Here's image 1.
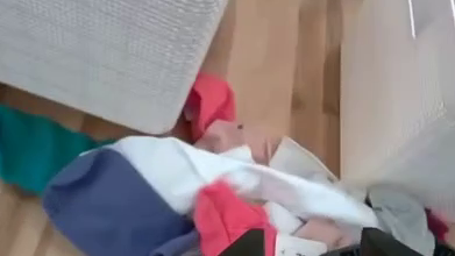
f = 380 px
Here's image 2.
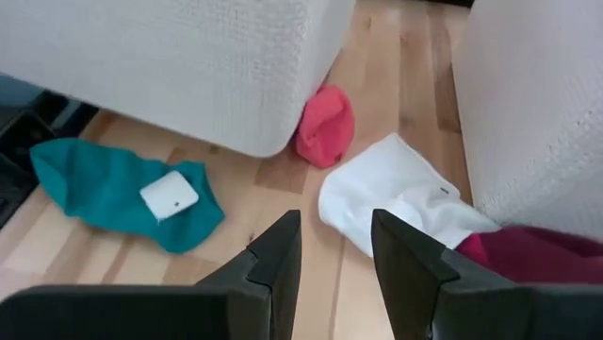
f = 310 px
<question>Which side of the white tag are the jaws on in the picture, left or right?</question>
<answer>right</answer>
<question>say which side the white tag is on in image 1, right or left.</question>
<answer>right</answer>
